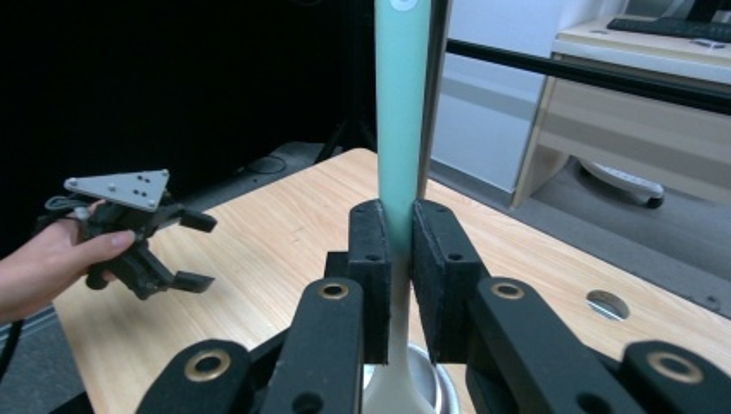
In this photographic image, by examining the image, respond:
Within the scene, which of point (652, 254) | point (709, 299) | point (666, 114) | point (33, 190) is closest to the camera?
point (33, 190)

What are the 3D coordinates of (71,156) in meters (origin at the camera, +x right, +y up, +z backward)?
(-0.889, 0.153, -1.127)

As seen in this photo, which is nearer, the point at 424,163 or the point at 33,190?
the point at 424,163

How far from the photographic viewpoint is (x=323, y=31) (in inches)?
63.58

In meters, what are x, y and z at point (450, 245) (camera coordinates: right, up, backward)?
(0.018, -0.008, -0.080)

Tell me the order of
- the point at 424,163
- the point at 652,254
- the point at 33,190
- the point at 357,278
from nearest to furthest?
1. the point at 357,278
2. the point at 424,163
3. the point at 33,190
4. the point at 652,254

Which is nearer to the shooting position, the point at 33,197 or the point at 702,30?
the point at 33,197

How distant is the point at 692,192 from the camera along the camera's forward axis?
1234 millimetres

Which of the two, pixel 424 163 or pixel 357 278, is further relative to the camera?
pixel 424 163

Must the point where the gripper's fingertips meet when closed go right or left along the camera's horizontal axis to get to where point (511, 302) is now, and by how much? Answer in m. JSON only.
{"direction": "right", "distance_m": 0.017}

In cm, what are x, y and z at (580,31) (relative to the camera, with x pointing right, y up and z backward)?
(74.6, 60.5, -128.7)

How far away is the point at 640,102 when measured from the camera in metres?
1.23

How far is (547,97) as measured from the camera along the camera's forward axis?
4.646 ft

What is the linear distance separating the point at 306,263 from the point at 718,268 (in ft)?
5.51

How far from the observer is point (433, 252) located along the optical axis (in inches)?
3.15

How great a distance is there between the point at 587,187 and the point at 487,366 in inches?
83.17

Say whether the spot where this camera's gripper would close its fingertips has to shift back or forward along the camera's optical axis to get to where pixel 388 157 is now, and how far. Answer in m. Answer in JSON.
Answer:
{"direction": "back", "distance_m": 0.022}

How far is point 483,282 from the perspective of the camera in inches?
2.84

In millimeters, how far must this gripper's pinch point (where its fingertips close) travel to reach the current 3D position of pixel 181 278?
345

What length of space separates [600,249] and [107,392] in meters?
1.64

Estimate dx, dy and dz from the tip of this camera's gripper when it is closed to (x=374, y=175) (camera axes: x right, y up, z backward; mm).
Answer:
(11, 69, -631)

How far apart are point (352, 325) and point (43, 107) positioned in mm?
1352

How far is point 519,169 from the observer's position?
1.61 m

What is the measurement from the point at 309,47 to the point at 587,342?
151.3cm

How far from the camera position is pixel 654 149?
1.26 metres

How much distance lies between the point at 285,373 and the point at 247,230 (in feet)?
1.87

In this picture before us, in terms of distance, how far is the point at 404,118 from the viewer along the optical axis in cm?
8.5
